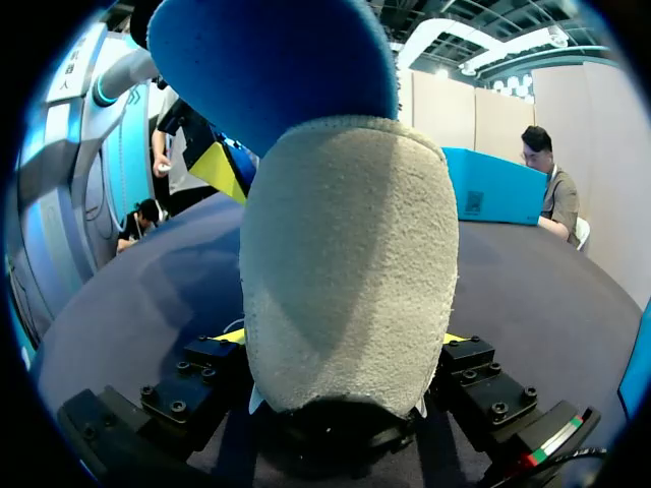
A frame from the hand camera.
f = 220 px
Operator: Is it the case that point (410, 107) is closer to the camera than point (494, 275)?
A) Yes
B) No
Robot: B) No
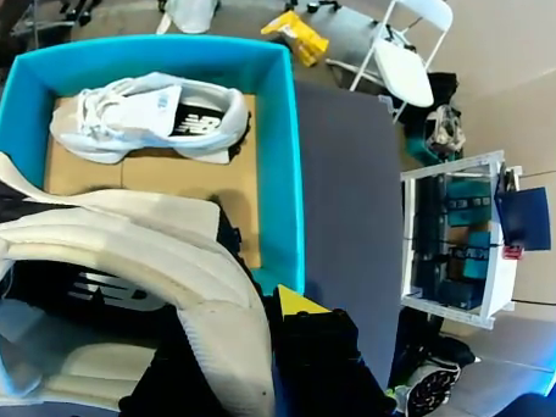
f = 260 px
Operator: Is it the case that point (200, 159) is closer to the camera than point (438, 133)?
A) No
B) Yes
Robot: B) Yes
